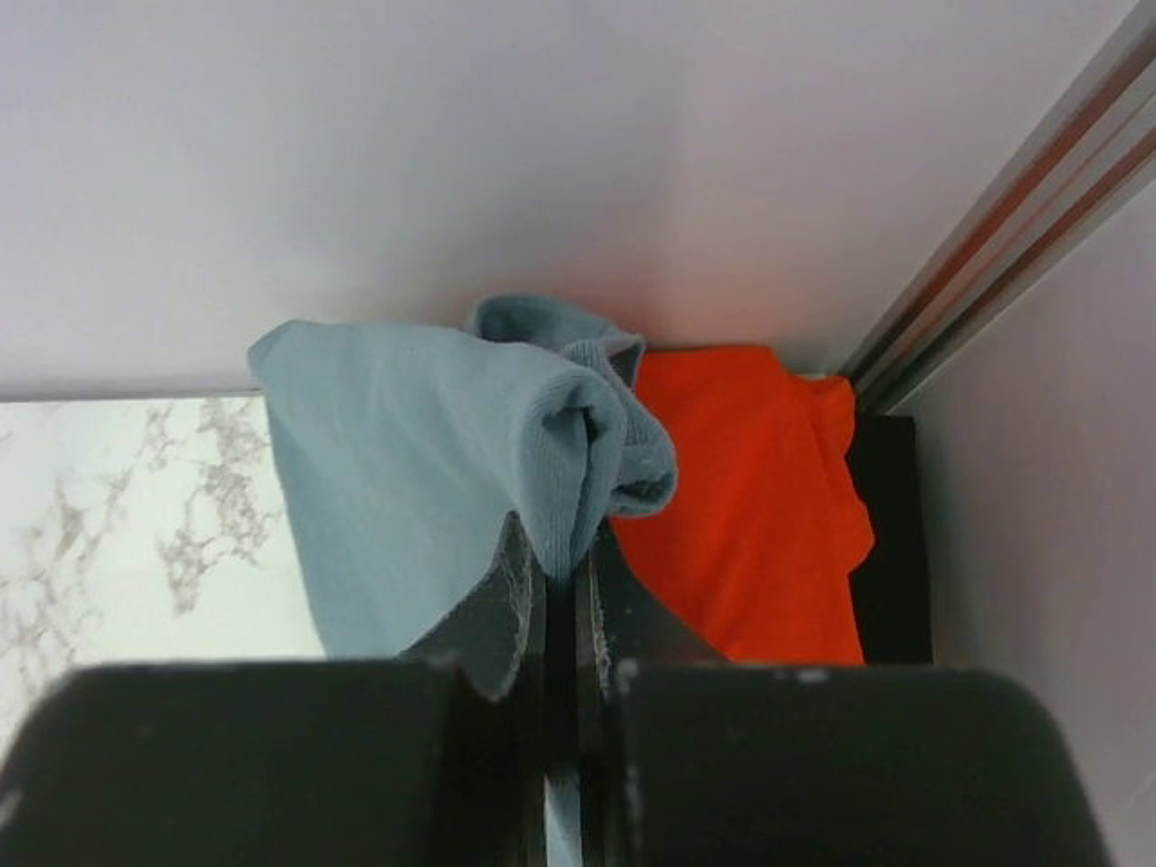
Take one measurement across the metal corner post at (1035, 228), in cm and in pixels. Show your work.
Actual size: about 4.0 cm
Endpoints: (986, 188), (1066, 254)
Size in pixels = sqrt((1066 - 986)^2 + (254 - 188)^2) = 104 px
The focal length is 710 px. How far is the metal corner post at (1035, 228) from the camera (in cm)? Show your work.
Distance from the camera = focal length * actual size / size in pixels = 710 * 4.0 / 104 = 27.3 cm
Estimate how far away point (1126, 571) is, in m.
0.248
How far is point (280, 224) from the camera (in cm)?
29.3
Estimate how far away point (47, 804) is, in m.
0.030
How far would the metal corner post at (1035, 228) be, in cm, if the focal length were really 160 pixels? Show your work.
Distance from the camera = focal length * actual size / size in pixels = 160 * 4.0 / 104 = 6.2 cm
